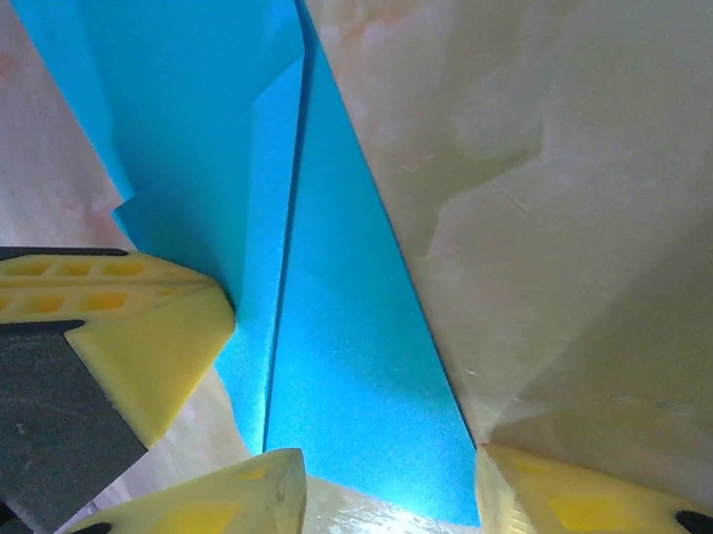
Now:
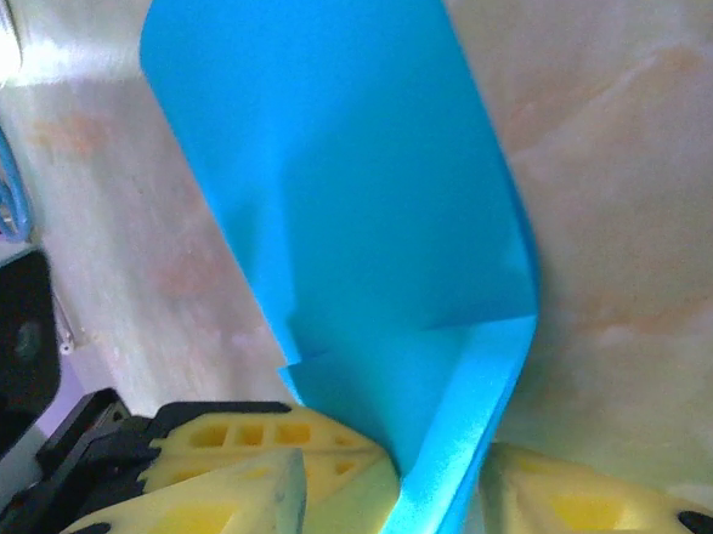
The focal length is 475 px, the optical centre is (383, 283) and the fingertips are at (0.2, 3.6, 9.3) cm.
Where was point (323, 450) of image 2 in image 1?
[150, 281]
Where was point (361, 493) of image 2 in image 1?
[185, 317]
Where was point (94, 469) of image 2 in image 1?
out of view
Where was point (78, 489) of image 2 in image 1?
out of view
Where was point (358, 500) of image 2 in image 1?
[183, 324]
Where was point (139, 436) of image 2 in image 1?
out of view
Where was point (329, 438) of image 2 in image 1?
[159, 273]
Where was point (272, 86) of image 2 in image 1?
out of view
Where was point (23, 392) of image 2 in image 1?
out of view
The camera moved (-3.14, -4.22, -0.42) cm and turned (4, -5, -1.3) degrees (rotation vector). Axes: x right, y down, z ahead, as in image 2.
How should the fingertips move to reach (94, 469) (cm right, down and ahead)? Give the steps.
In image 1: out of view, so can't triangulate
Estimated depth ~ 12.7 cm
Right of the camera ~ -7.9 cm
Down from the camera ~ 5.0 cm
Offset = (right, down, depth) - fingertips = (-7.9, 5.0, 12.7) - (0.2, 3.6, 9.3) = (-8.1, 1.4, 3.4) cm
Is that point where the fingertips would close? no
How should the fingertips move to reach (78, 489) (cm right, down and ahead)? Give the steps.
In image 1: out of view, so can't triangulate
Estimated depth ~ 12.1 cm
Right of the camera = (x - centre x) * depth / focal length = (78 - 383) * 12.1 / 475 = -7.8 cm
Down from the camera = (y - centre y) * depth / focal length = (489 - 283) * 12.1 / 475 = 5.2 cm
Offset = (right, down, depth) - fingertips = (-7.8, 5.2, 12.1) - (0.2, 3.6, 9.3) = (-8.0, 1.6, 2.8) cm
Is that point where the fingertips would close? no
